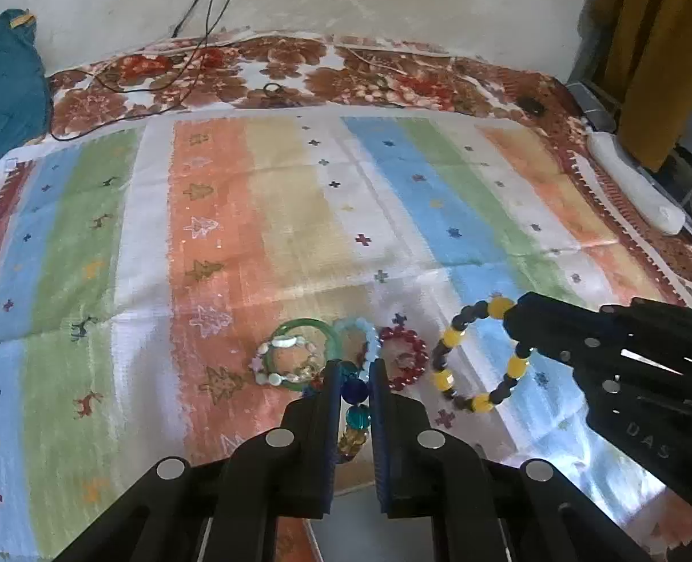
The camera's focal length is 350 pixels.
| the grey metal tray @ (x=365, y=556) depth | 21.8 cm |
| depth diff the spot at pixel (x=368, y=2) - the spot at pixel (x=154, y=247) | 35.9 cm |
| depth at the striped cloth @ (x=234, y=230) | 40.8 cm |
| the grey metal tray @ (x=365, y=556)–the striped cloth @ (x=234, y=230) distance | 37.1 cm |
